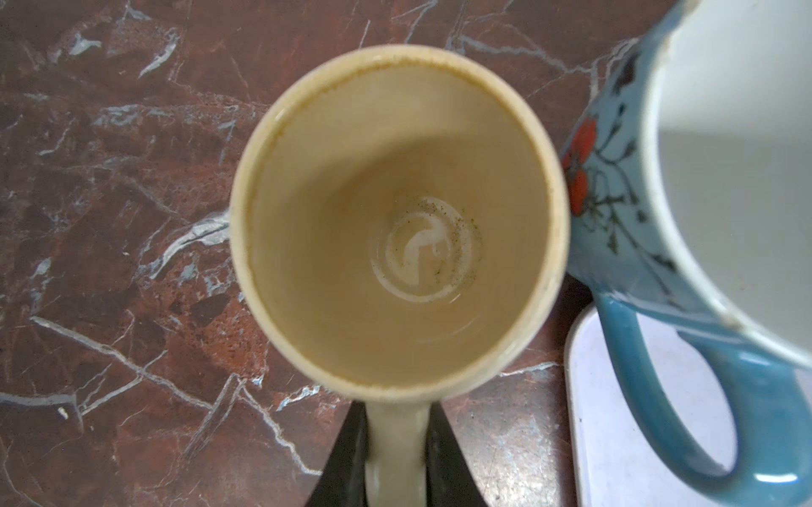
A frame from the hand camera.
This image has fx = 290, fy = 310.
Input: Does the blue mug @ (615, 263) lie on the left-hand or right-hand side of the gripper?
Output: Right.
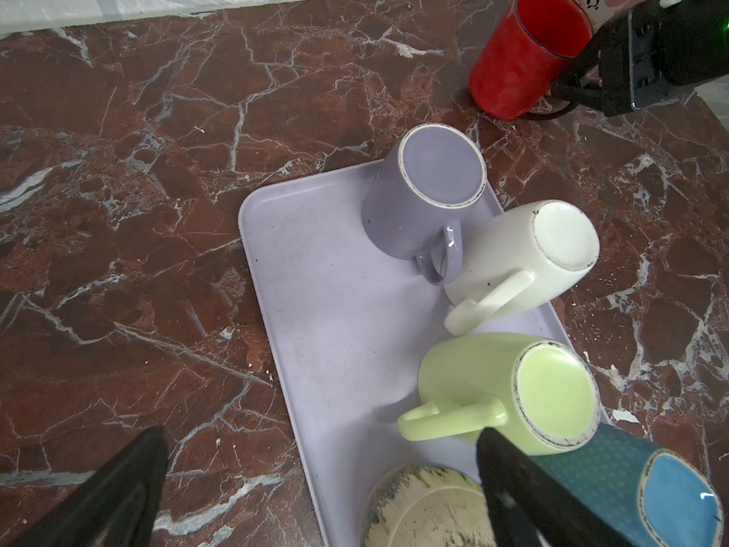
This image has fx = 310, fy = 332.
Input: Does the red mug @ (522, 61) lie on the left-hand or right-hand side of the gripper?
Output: Right.
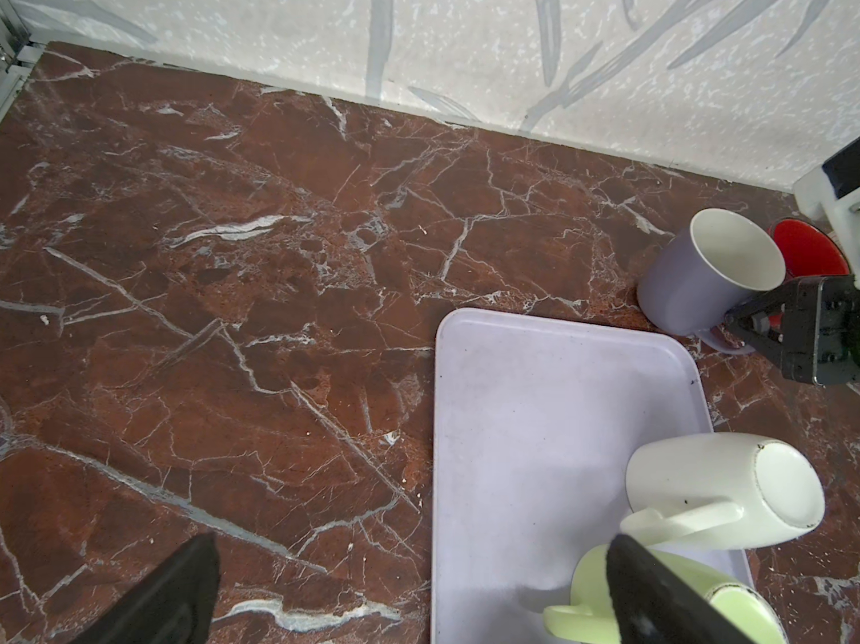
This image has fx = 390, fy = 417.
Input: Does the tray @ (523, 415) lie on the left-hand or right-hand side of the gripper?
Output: Right.
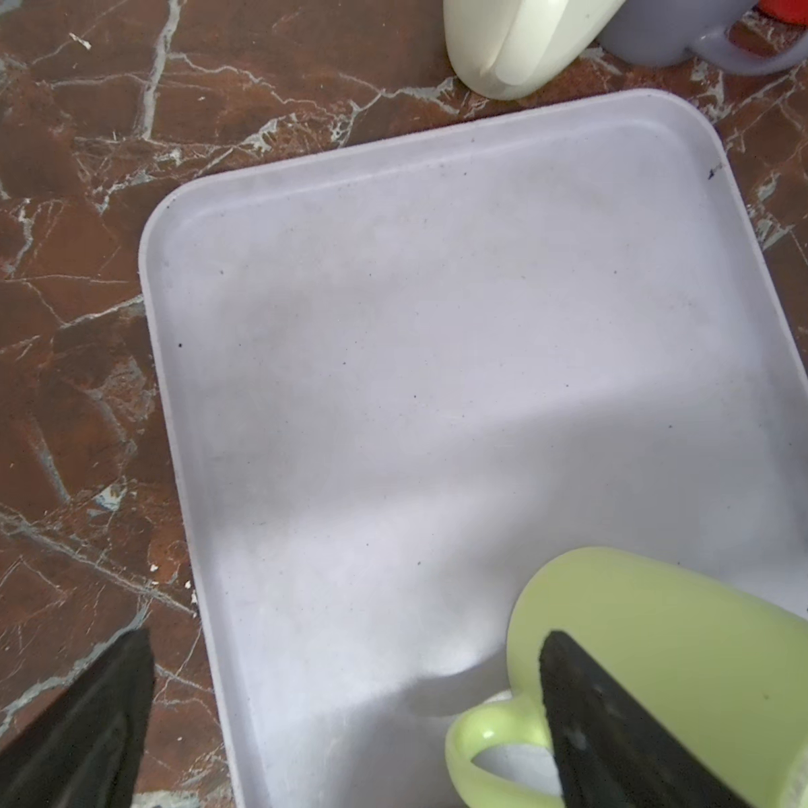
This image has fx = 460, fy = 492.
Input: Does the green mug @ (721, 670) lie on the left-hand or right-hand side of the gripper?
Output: Right.
